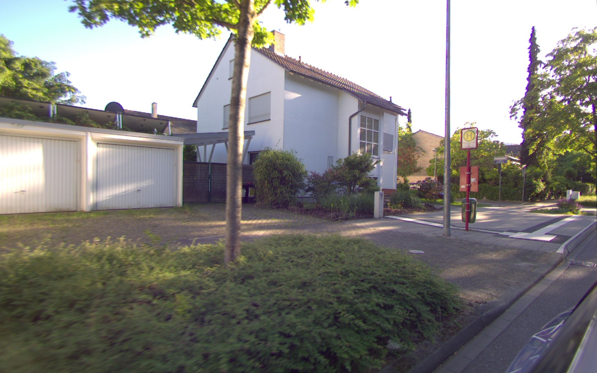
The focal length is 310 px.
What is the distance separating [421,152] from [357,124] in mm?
23248

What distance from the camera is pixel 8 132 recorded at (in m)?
8.41

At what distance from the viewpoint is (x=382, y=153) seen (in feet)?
60.6

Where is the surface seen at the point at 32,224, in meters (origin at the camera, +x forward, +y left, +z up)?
(7.19, 6.11, -0.94)

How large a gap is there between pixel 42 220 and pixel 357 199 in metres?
9.62

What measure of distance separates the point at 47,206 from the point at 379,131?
623 inches

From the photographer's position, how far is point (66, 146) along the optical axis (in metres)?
9.30

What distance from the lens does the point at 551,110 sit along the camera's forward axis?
30499 mm

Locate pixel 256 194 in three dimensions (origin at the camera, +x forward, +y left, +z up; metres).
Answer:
(13.18, 1.63, -0.45)

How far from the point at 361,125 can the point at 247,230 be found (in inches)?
439

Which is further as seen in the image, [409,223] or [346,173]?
[346,173]

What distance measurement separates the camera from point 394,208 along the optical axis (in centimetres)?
1334

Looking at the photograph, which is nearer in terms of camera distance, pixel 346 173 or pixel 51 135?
pixel 51 135

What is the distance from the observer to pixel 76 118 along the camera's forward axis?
386 inches

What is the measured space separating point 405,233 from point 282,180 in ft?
20.5

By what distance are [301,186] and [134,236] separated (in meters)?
8.33

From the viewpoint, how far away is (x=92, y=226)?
7.40m

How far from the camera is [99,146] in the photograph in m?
9.89

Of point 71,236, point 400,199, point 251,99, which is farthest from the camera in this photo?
point 400,199

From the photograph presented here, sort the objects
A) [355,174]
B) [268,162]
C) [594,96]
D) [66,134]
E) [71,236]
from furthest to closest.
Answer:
[594,96]
[355,174]
[268,162]
[66,134]
[71,236]

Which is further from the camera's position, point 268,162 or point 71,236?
point 268,162

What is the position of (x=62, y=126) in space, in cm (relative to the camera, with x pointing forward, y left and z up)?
(901, 679, 159)

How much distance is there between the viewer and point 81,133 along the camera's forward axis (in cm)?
939
